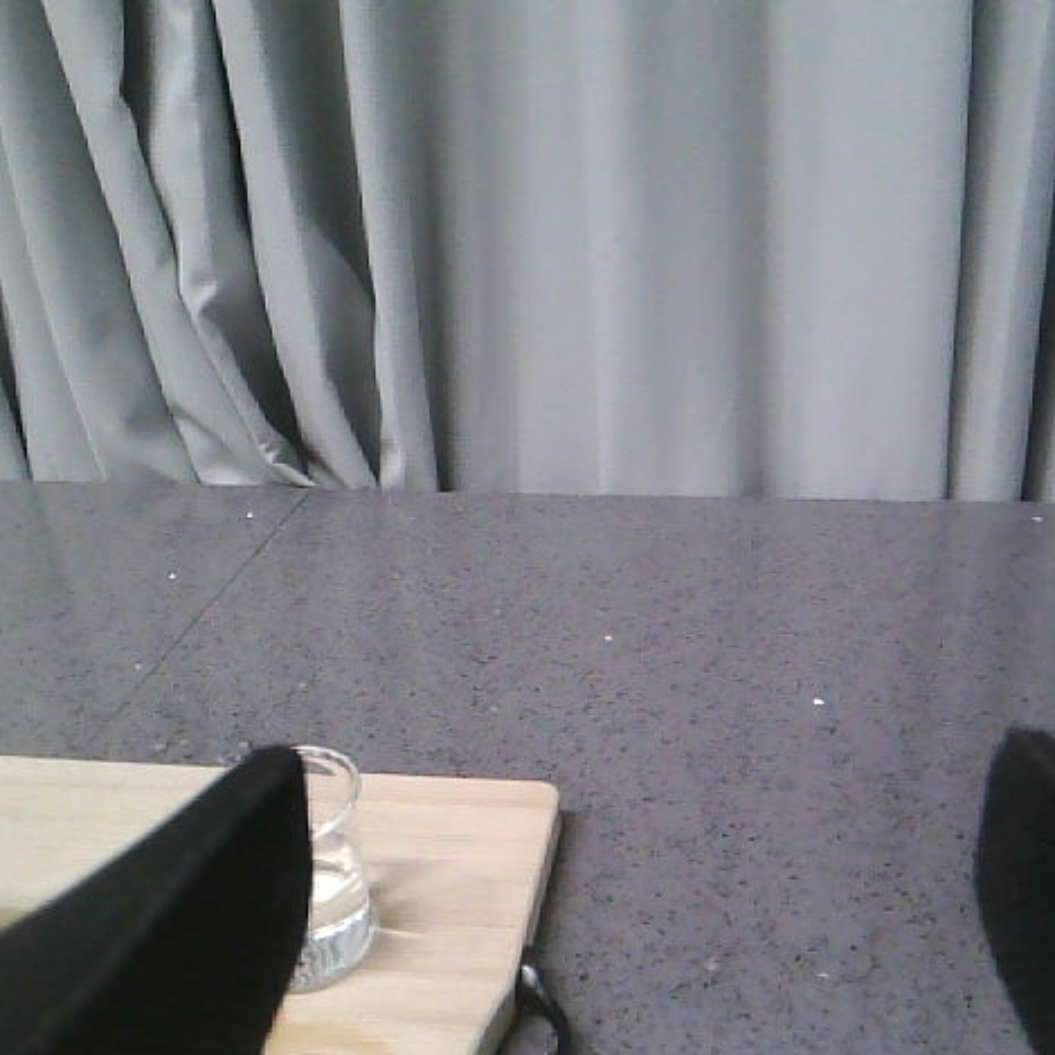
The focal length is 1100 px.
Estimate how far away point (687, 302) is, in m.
0.701
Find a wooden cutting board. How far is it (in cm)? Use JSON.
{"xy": [457, 849], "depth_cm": 40.8}
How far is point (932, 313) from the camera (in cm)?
68.4
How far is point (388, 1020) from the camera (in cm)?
34.0
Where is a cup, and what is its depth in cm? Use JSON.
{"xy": [343, 921], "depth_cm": 35.3}
